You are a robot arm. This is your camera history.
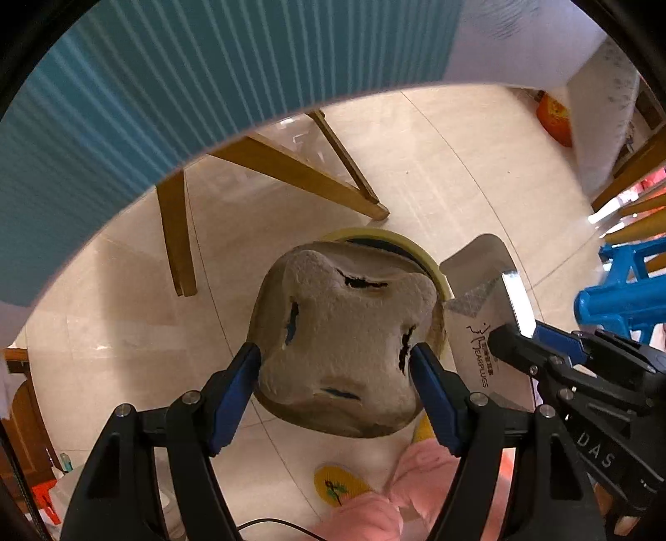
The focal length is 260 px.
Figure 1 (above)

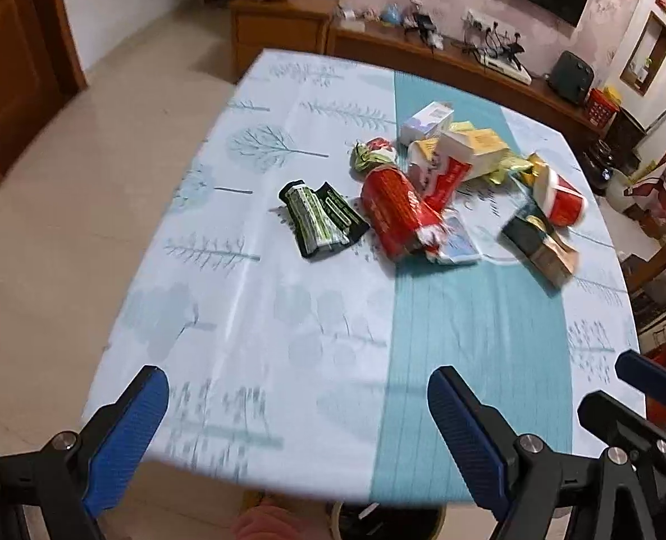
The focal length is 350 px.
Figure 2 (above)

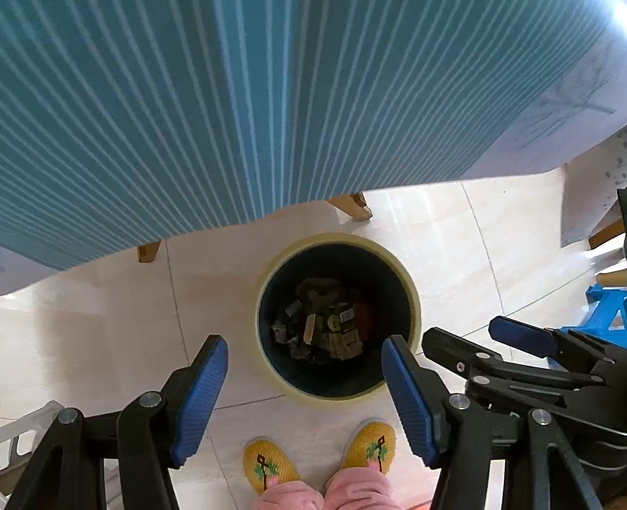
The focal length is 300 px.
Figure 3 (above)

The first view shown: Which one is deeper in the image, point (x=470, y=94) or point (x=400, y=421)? point (x=470, y=94)
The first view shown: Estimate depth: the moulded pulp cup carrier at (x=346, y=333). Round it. 9 cm
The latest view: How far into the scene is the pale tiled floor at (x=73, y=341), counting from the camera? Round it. 55 cm
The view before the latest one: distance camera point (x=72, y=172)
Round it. 115 cm
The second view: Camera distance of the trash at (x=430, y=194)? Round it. 37 cm
